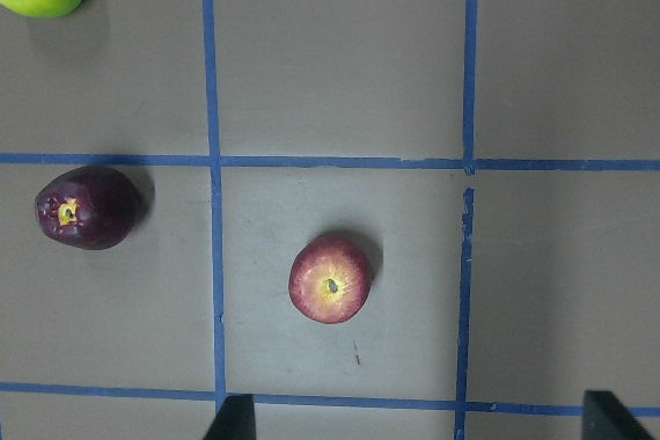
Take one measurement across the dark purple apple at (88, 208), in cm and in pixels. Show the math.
Physical size ≈ 7.1 cm
Edge pixels: (88, 167), (88, 249)
Apparent size = 249 - 167 = 82 px
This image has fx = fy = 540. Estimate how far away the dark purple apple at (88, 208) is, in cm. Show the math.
Depth = focal length · physical size / apparent size = 540 · 7.1 / 82 = 46.8 cm
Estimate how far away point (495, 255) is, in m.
0.512
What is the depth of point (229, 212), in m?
0.514
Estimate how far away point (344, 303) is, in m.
0.468
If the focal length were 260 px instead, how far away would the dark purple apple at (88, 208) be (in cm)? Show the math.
Depth = focal length · physical size / apparent size = 260 · 7.1 / 82 = 22.5 cm
